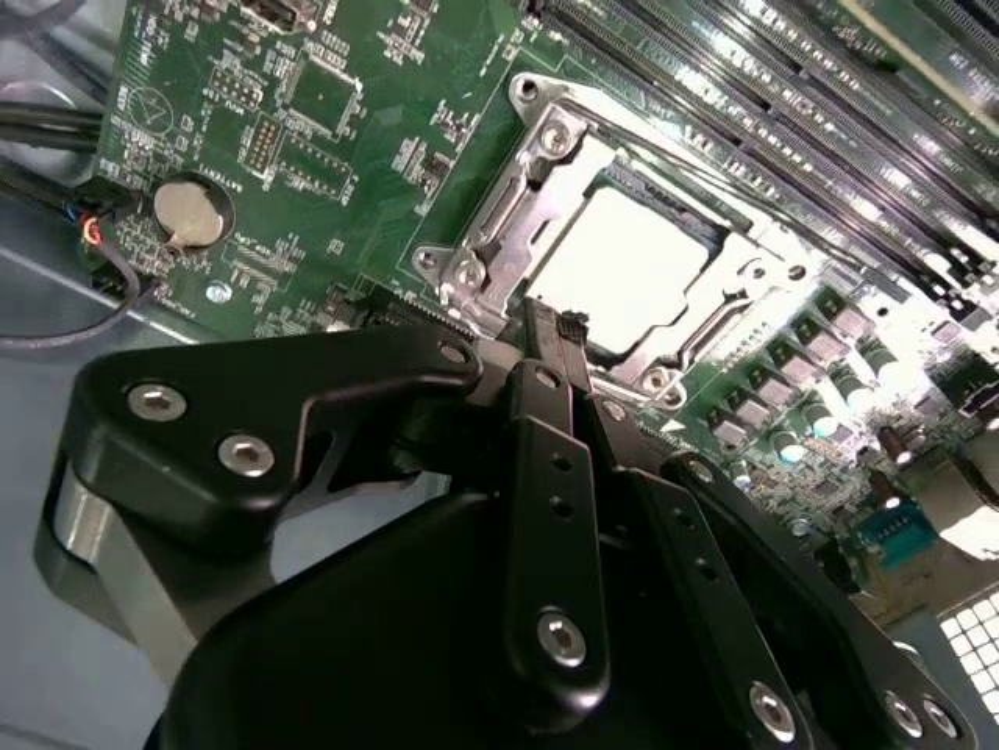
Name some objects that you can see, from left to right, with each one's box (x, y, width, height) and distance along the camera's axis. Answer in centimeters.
black cable: [0, 239, 158, 113], 18.3 cm
black cable: [0, 123, 98, 30], 18.2 cm
black cable: [0, 102, 103, 28], 17.9 cm
black cable: [22, 34, 87, 71], 17.5 cm
green motherboard: [97, 0, 902, 530], 16.9 cm

